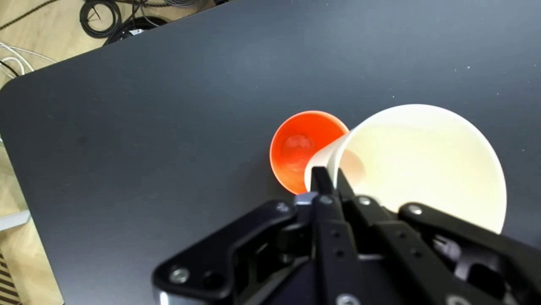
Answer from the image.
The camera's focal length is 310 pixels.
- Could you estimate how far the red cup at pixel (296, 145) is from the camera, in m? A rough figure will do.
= 0.43
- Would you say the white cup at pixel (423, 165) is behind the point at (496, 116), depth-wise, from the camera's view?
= No
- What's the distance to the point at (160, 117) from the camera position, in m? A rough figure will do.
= 0.47
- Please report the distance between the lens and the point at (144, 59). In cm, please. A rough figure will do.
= 46
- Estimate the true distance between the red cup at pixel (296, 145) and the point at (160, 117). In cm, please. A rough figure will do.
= 21
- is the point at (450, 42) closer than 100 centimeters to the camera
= Yes
